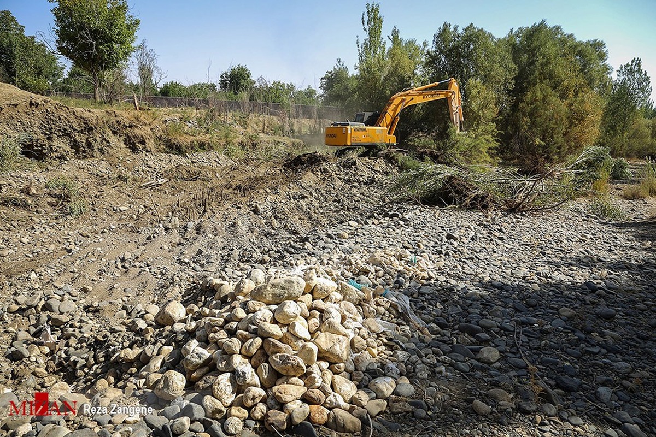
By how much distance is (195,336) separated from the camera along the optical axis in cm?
291

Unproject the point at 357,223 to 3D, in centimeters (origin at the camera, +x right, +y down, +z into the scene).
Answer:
(44, 7, 596)

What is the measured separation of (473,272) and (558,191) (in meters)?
4.65

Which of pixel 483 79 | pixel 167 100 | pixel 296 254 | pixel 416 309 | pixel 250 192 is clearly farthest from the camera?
pixel 167 100

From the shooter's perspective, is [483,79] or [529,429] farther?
[483,79]

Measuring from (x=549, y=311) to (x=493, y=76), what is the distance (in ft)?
42.8

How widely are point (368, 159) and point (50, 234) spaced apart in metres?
7.23

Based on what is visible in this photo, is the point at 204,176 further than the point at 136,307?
Yes

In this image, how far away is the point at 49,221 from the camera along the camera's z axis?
19.9 feet

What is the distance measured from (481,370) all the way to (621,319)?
68.5 inches

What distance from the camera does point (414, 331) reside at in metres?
3.17

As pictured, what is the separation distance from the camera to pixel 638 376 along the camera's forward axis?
271 centimetres

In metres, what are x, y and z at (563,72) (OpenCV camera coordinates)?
(9.38, -5.82, 15.61)

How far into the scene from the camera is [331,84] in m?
34.4

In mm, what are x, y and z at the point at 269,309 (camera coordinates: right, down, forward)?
(-426, 666, 2869)

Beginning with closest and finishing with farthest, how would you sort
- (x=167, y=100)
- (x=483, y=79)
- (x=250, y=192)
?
(x=250, y=192) < (x=483, y=79) < (x=167, y=100)

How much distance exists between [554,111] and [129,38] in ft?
49.3

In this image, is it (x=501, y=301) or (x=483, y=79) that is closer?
(x=501, y=301)

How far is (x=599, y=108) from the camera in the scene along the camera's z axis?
53.6ft

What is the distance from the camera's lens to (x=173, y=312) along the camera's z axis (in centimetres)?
323

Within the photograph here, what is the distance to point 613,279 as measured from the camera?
176 inches

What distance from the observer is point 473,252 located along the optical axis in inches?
198

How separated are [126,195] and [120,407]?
19.0 ft
